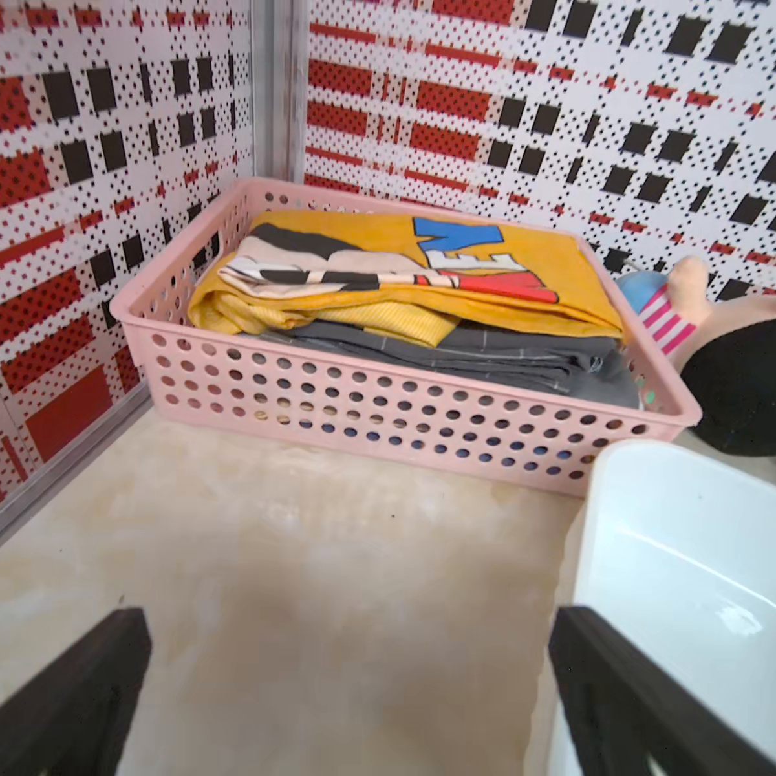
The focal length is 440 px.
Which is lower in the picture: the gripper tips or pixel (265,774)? Pixel (265,774) is lower in the picture.
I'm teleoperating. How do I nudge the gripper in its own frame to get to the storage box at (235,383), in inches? Shift 2.7 in left, 1.4 in down and 7.1 in forward.
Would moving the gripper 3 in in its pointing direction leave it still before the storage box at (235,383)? Yep
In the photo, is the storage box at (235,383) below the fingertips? Nope.
